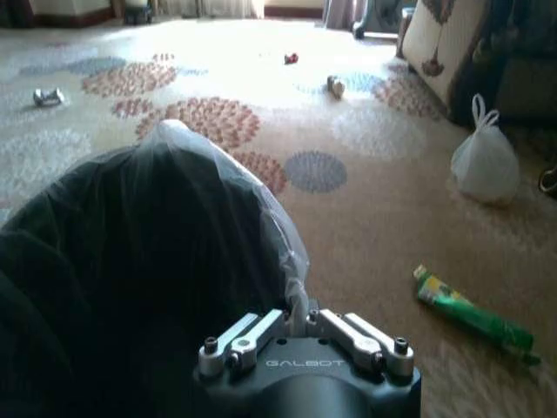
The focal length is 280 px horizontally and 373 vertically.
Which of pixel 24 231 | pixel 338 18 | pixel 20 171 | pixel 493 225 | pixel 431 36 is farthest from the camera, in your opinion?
pixel 338 18

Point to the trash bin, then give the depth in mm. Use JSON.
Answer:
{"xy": [131, 286], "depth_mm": 221}

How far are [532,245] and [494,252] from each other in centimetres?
13.2

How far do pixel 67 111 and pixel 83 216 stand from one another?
61.96 inches

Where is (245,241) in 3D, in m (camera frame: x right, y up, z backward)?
(-0.026, -0.014, -0.212)

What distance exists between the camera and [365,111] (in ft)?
4.887

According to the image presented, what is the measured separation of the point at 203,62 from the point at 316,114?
108.5 centimetres

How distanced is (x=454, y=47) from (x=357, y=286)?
3.795ft

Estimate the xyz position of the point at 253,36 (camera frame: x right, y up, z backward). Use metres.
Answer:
(-0.266, 1.300, -2.713)

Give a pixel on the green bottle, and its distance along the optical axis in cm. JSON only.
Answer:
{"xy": [472, 312], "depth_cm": 60.9}

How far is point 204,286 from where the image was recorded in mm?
222

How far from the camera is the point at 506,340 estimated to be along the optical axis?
0.570m

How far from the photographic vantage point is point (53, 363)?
19.2 cm

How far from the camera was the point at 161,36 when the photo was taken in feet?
8.640

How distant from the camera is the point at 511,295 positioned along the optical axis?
704 mm

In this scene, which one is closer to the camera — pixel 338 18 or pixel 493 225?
pixel 493 225

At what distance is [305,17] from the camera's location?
3.510m

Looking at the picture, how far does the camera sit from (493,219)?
90.2cm

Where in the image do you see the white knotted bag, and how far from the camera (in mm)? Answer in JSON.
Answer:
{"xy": [485, 161], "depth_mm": 933}

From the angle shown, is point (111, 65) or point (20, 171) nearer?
point (20, 171)
